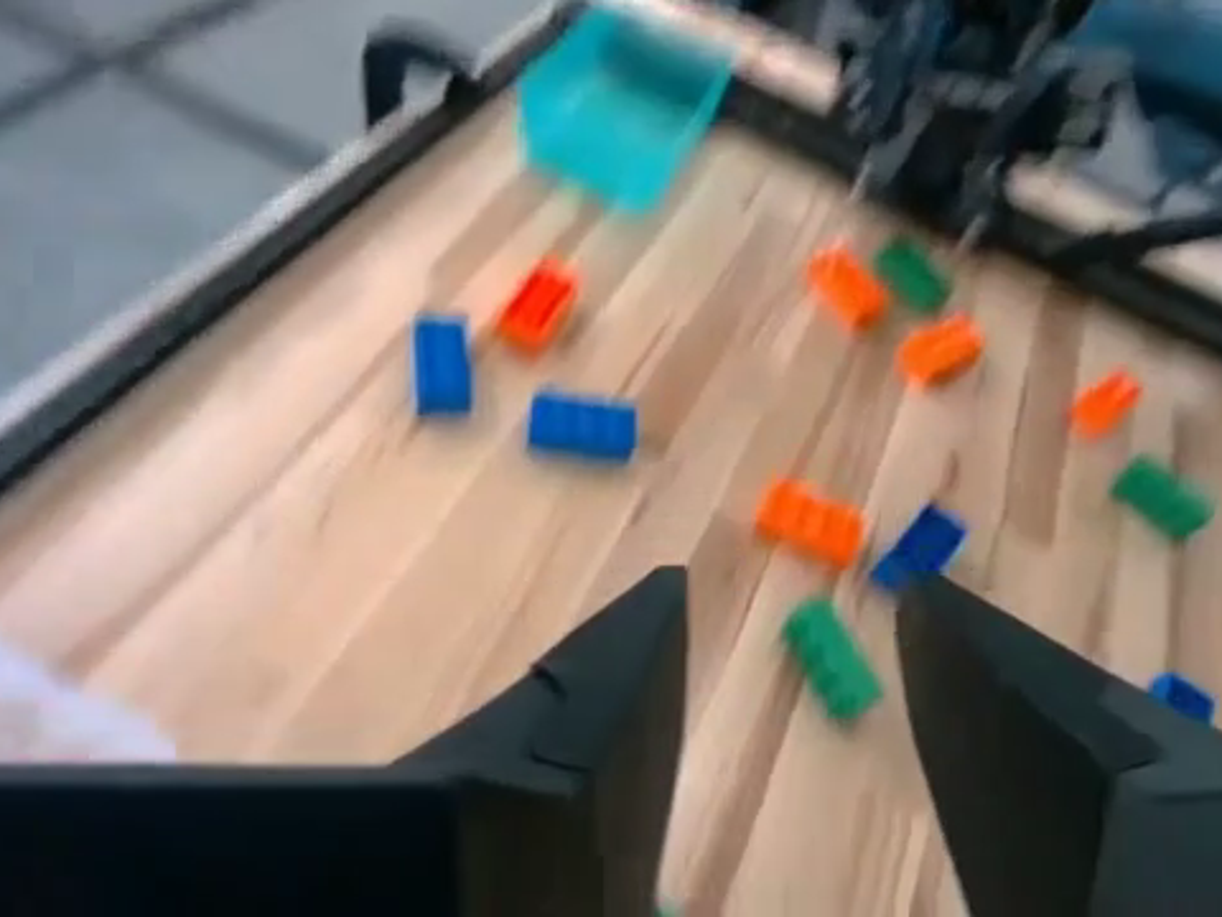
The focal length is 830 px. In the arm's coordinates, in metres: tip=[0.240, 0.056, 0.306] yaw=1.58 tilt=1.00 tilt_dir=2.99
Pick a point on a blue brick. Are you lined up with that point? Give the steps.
Blue brick: at (586, 429)
Spot straight below the gripper: below the picture
Gap right in the picture ≈ -0.024 m
Gap up in the picture ≈ 0.259 m
Picture right, in the arm's axes = (cos(yaw), sin(yaw)) = (cos(1.58), sin(1.58)) = (-0.009, 1.000)
Picture up, in the arm's axes = (-sin(yaw), cos(yaw)) = (-1.000, -0.009)
Move = gap right × picture right + gap up × picture up = -0.024 × (-0.009, 1.000) + 0.259 × (-1.000, -0.009) = (-0.259, -0.026) m
Target = tip + move = (0.240, 0.056) + (-0.259, -0.026) = (-0.019, 0.030) m
Distance to move = √((-0.259)² + (-0.026)²) = 0.260 m
Lined up (within 0.02 m)? 0.260 ≥ 0.02, so no
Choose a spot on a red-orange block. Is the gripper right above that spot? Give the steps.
Red-orange block: at (803, 520)
Spot straight below the gripper: below the picture
Gap right in the picture ≈ 0.111 m
Gap up in the picture ≈ 0.218 m
Picture right, in the arm's axes = (cos(yaw), sin(yaw)) = (cos(1.58), sin(1.58)) = (-0.009, 1.000)
Picture up, in the arm's axes = (-sin(yaw), cos(yaw)) = (-1.000, -0.009)
Move = gap right × picture right + gap up × picture up = 0.111 × (-0.009, 1.000) + 0.218 × (-1.000, -0.009) = (-0.219, 0.109) m
Target = tip + move = (0.240, 0.056) + (-0.219, 0.109) = (0.021, 0.165) m
Distance to move = √((-0.219)² + 0.109²) = 0.245 m
Lined up (within 0.02 m)? 0.245 ≥ 0.02, so no
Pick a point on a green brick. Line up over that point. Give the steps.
Green brick: at (818, 638)
Spot straight below the gripper: below the picture
Gap right in the picture ≈ 0.115 m
Gap up in the picture ≈ 0.141 m
Picture right, in the arm's axes = (cos(yaw), sin(yaw)) = (cos(1.58), sin(1.58)) = (-0.009, 1.000)
Picture up, in the arm's axes = (-sin(yaw), cos(yaw)) = (-1.000, -0.009)
Move = gap right × picture right + gap up × picture up = 0.115 × (-0.009, 1.000) + 0.141 × (-1.000, -0.009) = (-0.142, 0.114) m
Target = tip + move = (0.240, 0.056) + (-0.142, 0.114) = (0.098, 0.170) m
Distance to move = √((-0.142)² + 0.114²) = 0.182 m
Lined up before moving (within 0.02 m)? 0.182 ≥ 0.02, so no
